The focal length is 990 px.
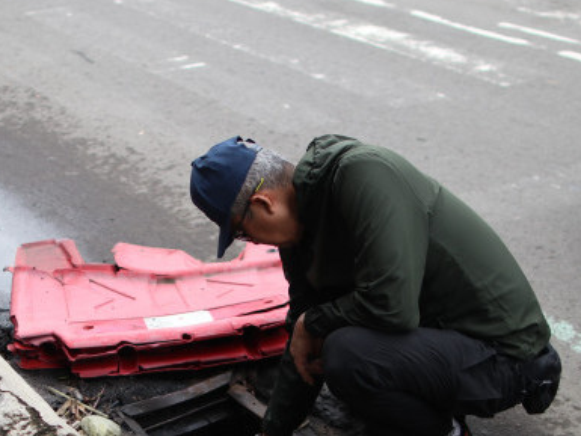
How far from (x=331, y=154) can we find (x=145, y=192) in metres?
2.62

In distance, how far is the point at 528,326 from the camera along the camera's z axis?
3.03 meters

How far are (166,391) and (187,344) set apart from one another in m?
0.19

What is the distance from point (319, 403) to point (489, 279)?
94 cm

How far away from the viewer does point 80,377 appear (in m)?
3.60

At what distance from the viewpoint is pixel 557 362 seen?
122 inches

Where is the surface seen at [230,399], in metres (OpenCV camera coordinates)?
(-0.22, 0.67, 3.64)

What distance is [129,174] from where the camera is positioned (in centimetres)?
552

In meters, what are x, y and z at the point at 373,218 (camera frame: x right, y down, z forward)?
(0.23, 0.00, 2.74)

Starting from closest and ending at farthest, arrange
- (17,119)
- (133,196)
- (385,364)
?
(385,364), (133,196), (17,119)

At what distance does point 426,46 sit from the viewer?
777 cm

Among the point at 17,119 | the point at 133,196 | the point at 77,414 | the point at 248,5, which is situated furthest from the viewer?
the point at 248,5

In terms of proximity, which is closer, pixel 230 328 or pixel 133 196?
pixel 230 328

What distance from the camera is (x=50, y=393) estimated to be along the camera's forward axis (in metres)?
3.51

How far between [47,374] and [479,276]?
1660mm

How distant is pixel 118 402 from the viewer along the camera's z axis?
3525 mm

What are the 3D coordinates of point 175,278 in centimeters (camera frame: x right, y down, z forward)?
(-48, 25, 416)

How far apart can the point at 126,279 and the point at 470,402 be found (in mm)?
1702

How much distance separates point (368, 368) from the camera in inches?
112

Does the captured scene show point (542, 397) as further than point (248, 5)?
No

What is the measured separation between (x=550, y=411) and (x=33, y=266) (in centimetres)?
212

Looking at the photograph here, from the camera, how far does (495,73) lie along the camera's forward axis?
717 cm

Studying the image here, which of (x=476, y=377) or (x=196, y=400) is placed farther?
(x=196, y=400)
